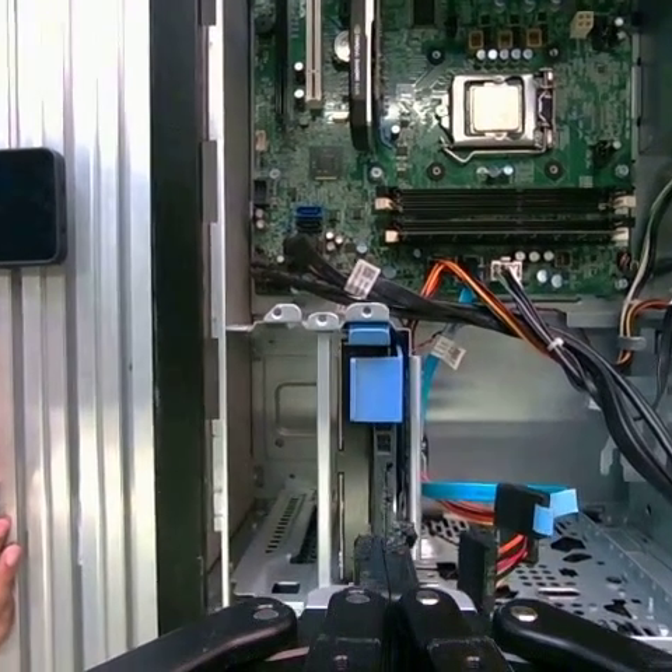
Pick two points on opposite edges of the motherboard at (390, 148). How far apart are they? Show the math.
Physical size ≈ 24.4 cm
Endpoints: (254, 147), (632, 150)
Size in the image = √((632 - 254)² + (150 - 147)²) = 378 px
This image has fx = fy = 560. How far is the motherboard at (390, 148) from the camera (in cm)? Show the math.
Distance from the camera = focal length × physical size / size in the image = 560 × 24.4 / 378 = 36.1 cm
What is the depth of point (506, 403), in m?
0.380
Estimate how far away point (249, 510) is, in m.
0.344
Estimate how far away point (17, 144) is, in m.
0.385
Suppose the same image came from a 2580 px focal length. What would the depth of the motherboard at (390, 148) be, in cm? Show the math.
Distance from the camera = focal length × physical size / size in the image = 2580 × 24.4 / 378 = 166.5 cm
